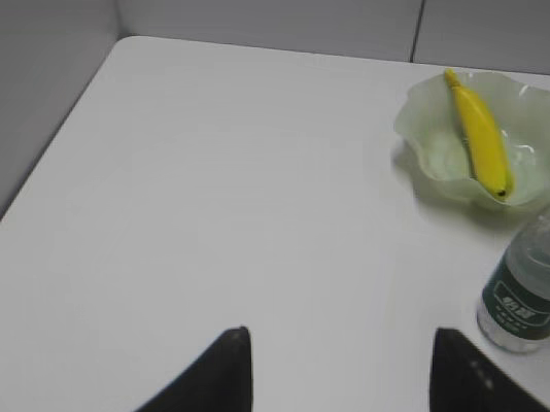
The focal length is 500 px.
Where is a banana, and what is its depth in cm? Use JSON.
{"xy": [490, 169], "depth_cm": 48.0}
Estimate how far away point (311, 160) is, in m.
0.538
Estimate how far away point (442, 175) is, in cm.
53.7
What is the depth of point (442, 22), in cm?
65.8
